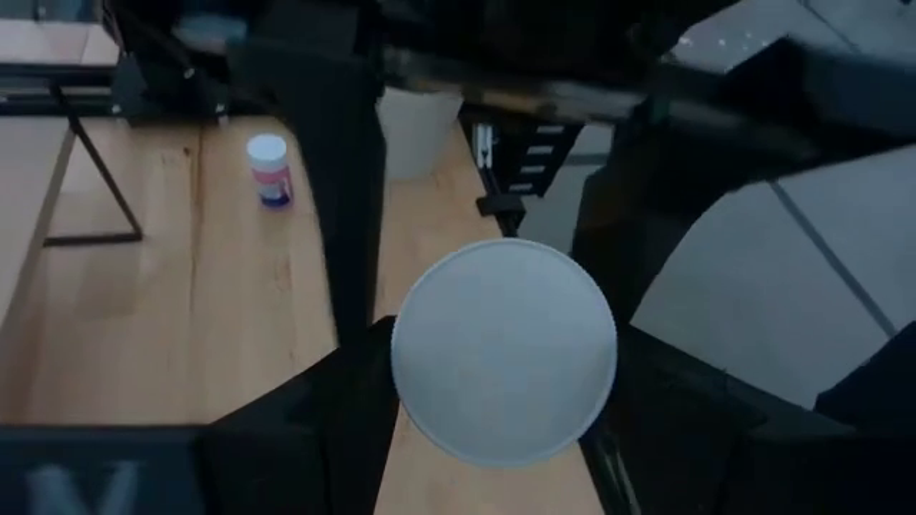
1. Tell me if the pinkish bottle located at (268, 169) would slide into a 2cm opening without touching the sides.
No
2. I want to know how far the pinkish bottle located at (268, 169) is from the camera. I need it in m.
0.470m
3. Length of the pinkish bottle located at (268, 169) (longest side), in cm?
8.1cm
